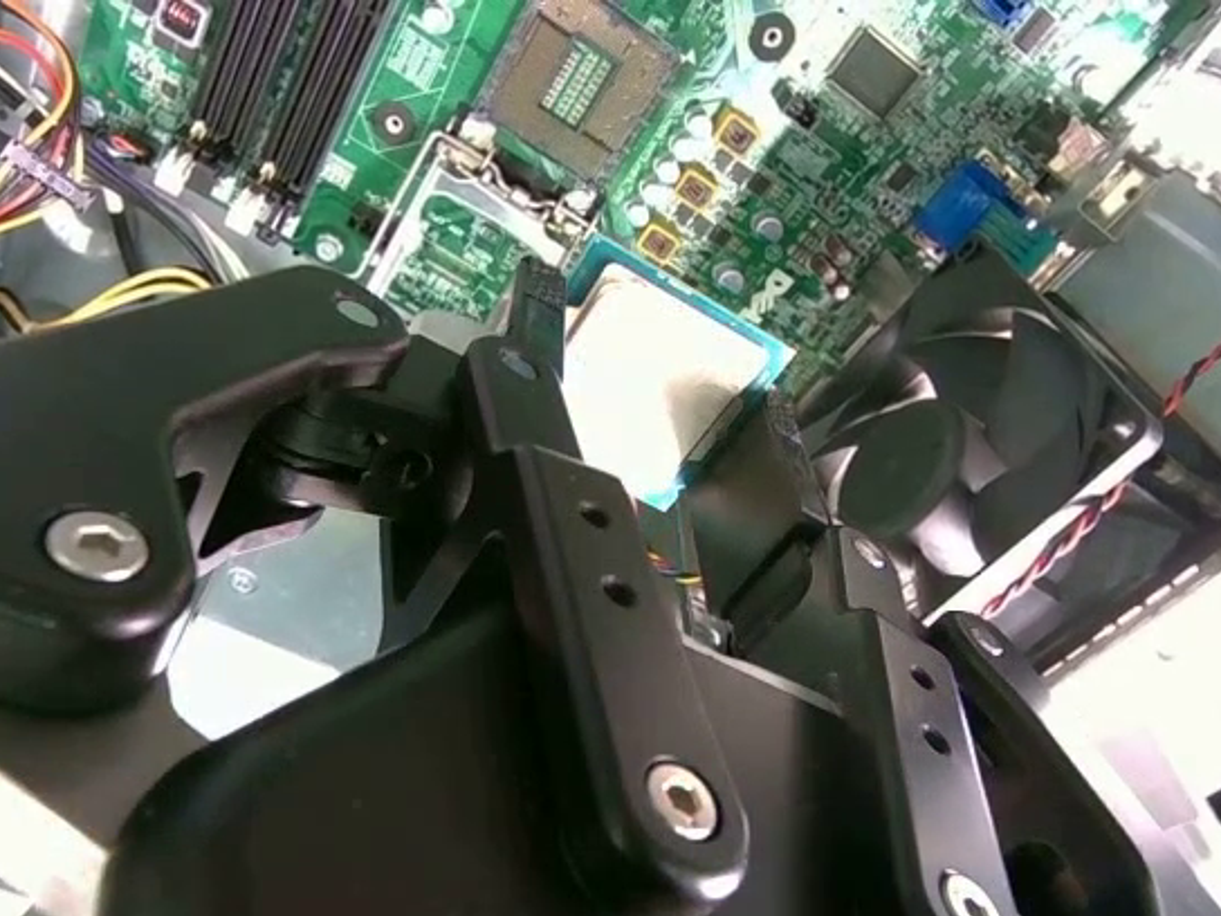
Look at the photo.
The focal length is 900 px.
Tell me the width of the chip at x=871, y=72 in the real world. 21mm
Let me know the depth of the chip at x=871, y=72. 239mm
